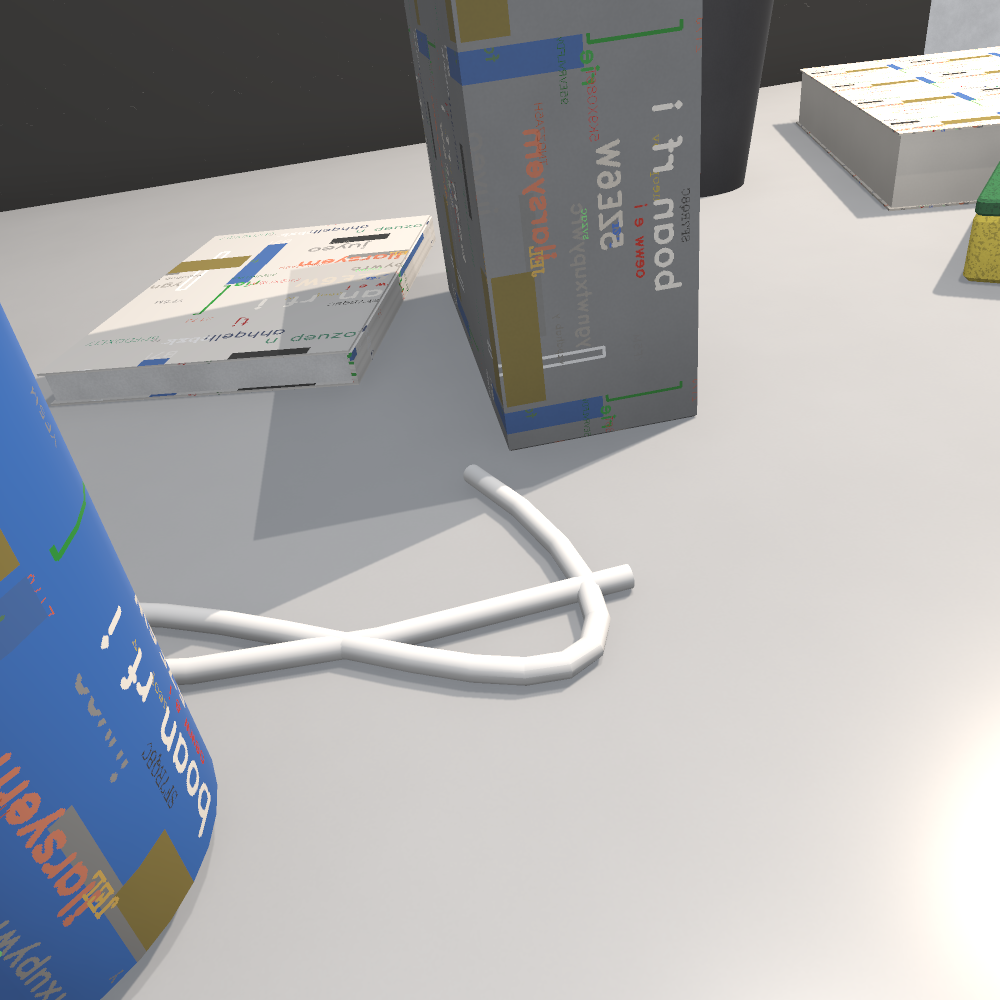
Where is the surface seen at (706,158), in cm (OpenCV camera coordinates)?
(11.4, -18.8, 45.7)

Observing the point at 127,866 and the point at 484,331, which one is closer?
the point at 127,866

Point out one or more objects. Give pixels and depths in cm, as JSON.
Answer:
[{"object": "book", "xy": [253, 316], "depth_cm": 34.6}]

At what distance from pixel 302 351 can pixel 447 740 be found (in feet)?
0.615

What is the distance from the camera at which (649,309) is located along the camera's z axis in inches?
9.32

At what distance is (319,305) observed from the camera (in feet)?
1.142

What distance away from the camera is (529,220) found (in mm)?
218

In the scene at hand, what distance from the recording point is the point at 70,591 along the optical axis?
0.109 m

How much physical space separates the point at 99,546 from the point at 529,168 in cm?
14.5

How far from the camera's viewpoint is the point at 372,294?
35.2 cm

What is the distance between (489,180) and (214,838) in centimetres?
16.3

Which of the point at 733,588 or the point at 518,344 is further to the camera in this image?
the point at 518,344

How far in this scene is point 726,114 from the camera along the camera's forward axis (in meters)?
0.444

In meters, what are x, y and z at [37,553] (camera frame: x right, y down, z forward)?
(-0.058, 0.007, 0.103)

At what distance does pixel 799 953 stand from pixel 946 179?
1.296 feet

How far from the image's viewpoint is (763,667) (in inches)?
6.63

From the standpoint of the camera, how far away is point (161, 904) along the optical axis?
5.05 inches

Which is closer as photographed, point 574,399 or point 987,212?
point 574,399
